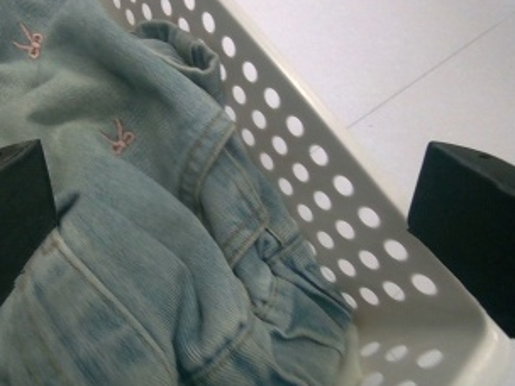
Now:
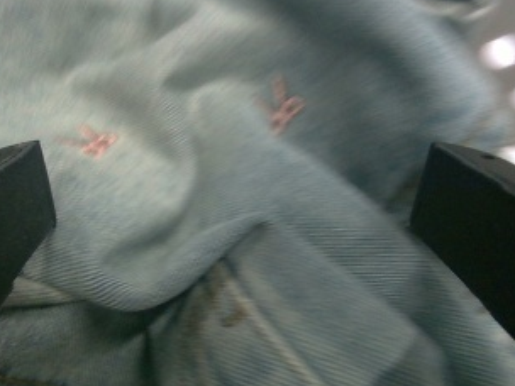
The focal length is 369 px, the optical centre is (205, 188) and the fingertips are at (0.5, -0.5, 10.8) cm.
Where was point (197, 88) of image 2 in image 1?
[59, 125]
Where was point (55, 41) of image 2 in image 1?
out of view
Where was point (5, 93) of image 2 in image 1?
out of view
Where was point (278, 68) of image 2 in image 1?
[116, 112]
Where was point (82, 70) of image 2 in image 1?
out of view
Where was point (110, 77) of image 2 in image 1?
[0, 118]
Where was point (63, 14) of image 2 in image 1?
out of view
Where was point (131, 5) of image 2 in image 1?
[20, 75]
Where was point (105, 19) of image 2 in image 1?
[1, 84]
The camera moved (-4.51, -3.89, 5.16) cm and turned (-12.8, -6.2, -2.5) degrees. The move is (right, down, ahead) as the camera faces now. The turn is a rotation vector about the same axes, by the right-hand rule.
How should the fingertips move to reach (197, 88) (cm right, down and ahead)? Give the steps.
In image 1: (59, 125)
Lens distortion: small
With the camera's turn undone = (59, 125) rotated by (12.8, 6.2, 2.5) degrees = (100, 33)
Parallax in x = 100 − 197 = -97 px
Pixels from centre = 100 − 205 = -105 px
Depth = (focal length × move right − pixels from centre × move ahead) / parallax = (369 × (-4.51) − (-105) × 5.16) / (-97) = (-1664.19 − (-541.8)) / (-97) = -1122.39 / (-97) = 11.6 cm
Right of the camera = (x − centre x) × depth / focal length = (197 − 205) × 11.6 / 369 = -0.3 cm
Down from the camera = (y − centre y) × depth / focal length = (88 − 188) × 11.6 / 369 = -3.1 cm
From the fingertips = (right, down, depth) − fingertips = (-0.3, -3.1, 11.6) − (0.5, -0.5, 10.8) = (-0.8, -2.6, 0.8) cm
Would closing now pinch that exact spot? no
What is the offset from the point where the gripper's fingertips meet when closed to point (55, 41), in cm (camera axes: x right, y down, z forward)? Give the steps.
In image 1: out of view, so can't triangulate
Depth ≈ 11.9 cm
Right of the camera = (x − centre x) × depth / focal length = (55 − 205) × 11.9 / 369 = -4.8 cm
Down from the camera = (y − centre y) × depth / focal length = (41 − 188) × 11.9 / 369 = -4.7 cm
From the fingertips = (right, down, depth) − fingertips = (-4.8, -4.7, 11.9) − (0.5, -0.5, 10.8) = (-5.3, -4.2, 1.1) cm
Would closing now pinch that exact spot? no
